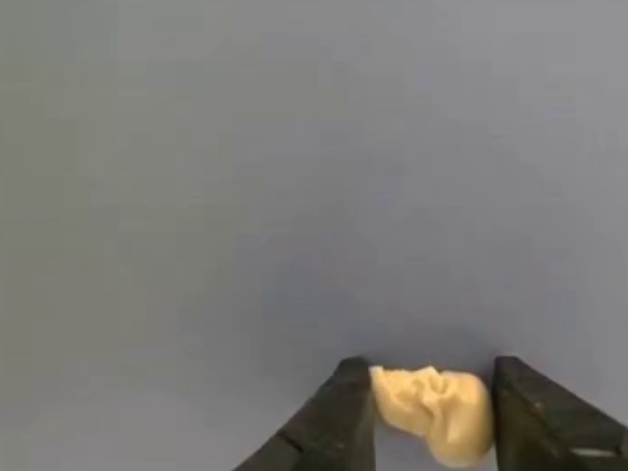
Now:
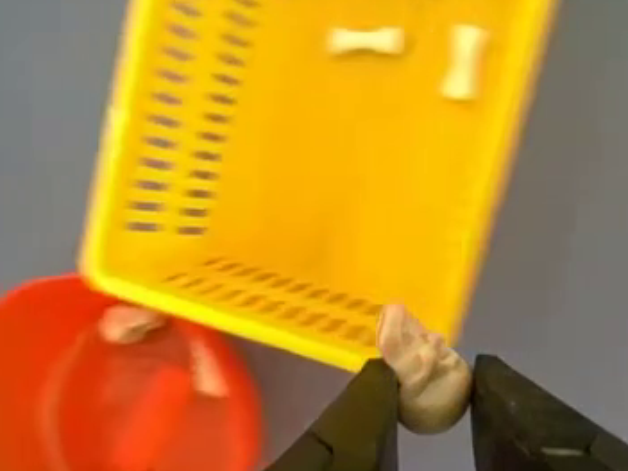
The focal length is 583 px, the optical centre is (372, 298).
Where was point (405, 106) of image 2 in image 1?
out of view
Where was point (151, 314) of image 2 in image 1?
out of view
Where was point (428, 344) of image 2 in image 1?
moved
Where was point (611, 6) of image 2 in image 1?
out of view
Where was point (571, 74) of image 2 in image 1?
out of view
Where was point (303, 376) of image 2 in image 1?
out of view
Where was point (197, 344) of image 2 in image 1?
out of view
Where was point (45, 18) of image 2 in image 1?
out of view
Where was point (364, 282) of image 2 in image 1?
out of view
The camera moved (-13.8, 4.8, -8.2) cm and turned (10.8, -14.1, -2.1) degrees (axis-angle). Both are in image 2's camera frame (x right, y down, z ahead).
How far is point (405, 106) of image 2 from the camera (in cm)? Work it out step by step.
In image 1: out of view, so can't triangulate
Depth ≈ 20.8 cm
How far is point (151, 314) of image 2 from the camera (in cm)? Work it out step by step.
In image 1: out of view, so can't triangulate
Depth ≈ 22.3 cm
